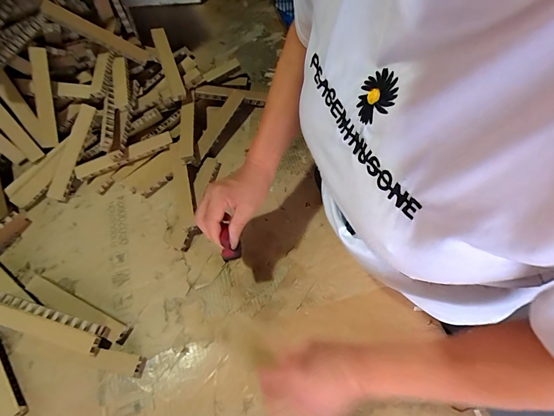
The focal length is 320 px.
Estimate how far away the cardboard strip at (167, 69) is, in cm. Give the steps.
Opposite edges: (155, 28), (181, 100)
Real size ≈ 16.8 cm
Size in pixels = √((181 − 155)² + (100 − 28)²) = 77 px
Depth = focal length × real size ÷ size in pixels = 320 × 16.8 ÷ 77 = 69.8 cm
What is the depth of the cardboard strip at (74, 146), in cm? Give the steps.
Opposite edges: (88, 105), (55, 199)
Real size ≈ 19.9 cm
Size in pixels = √((88 − 55)² + (199 − 105)²) = 100 px
Depth = focal length × real size ÷ size in pixels = 320 × 19.9 ÷ 100 = 63.7 cm
